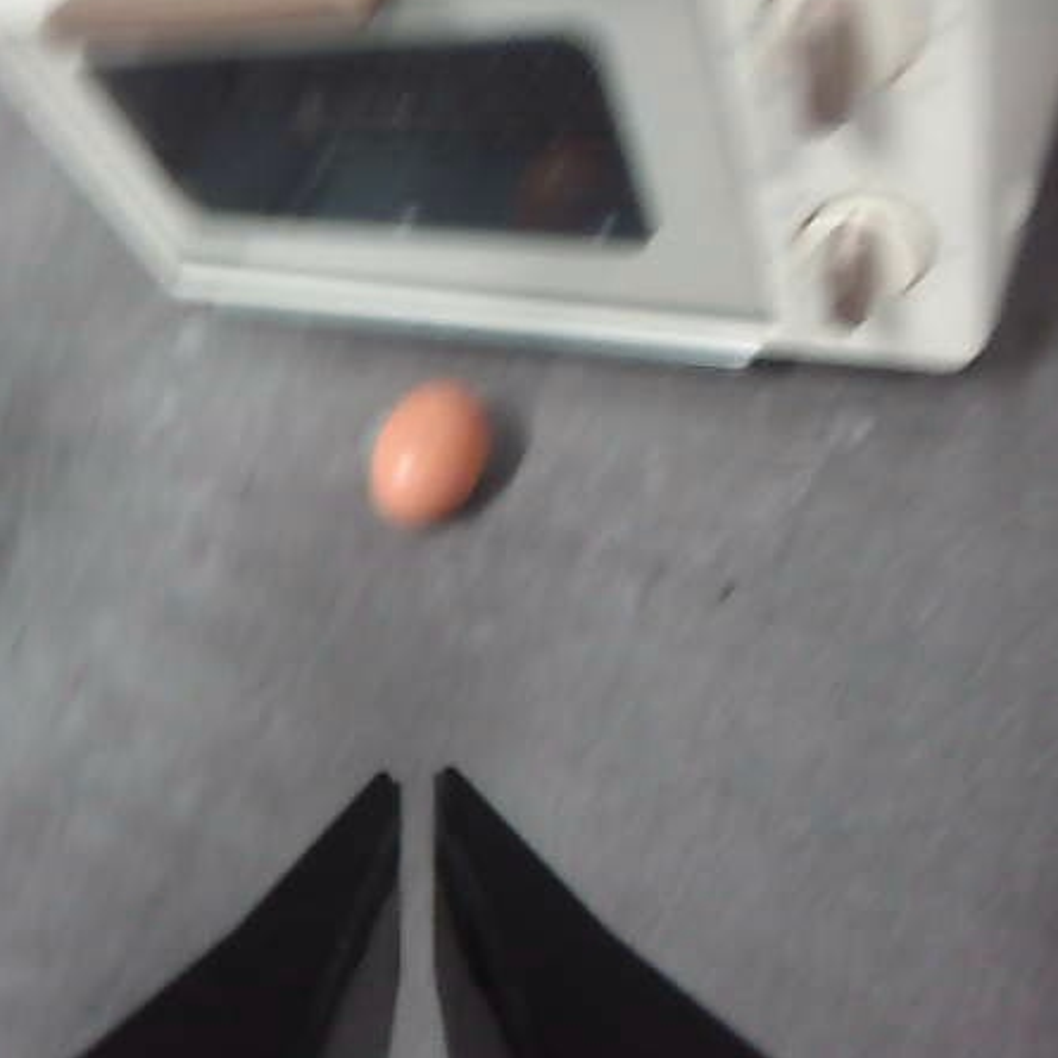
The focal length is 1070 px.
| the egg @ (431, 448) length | 62 millimetres |
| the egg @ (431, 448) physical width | 43 millimetres |
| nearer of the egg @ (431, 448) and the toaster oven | the toaster oven |
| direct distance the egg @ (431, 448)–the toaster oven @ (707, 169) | 136 millimetres |
